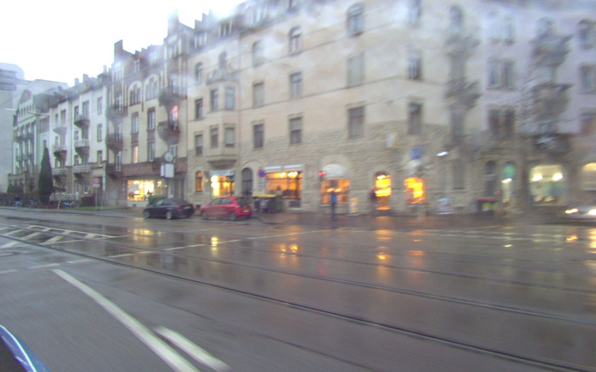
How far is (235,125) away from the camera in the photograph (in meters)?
28.8

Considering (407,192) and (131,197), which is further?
(131,197)

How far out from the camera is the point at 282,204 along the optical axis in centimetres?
2583

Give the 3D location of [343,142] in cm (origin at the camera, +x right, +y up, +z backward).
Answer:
(309, 291, -2307)

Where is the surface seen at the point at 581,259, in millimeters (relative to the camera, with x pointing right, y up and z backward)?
(6157, -1557, -7433)

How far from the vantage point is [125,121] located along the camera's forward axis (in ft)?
131

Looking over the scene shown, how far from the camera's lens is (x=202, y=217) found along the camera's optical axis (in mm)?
22110

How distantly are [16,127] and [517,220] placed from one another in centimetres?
8239

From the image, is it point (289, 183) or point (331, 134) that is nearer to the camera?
point (331, 134)

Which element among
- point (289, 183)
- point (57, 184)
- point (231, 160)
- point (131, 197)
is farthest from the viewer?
point (57, 184)

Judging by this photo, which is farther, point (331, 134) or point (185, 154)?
point (185, 154)

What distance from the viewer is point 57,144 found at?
5100 centimetres

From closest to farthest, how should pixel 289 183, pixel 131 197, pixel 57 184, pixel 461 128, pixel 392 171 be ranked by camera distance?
1. pixel 392 171
2. pixel 461 128
3. pixel 289 183
4. pixel 131 197
5. pixel 57 184

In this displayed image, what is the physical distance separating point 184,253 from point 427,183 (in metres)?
23.5

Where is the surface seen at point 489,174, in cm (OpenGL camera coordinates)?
(1356, 77, -2399)

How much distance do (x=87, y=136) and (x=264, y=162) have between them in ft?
108

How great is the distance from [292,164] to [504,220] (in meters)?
14.0

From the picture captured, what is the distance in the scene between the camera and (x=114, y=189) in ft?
136

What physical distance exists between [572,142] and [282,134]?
21328 mm

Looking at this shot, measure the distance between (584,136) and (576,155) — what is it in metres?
1.50

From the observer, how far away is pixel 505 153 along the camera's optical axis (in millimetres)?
23966

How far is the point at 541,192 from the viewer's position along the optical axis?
24.6 m

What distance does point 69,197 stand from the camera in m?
45.3
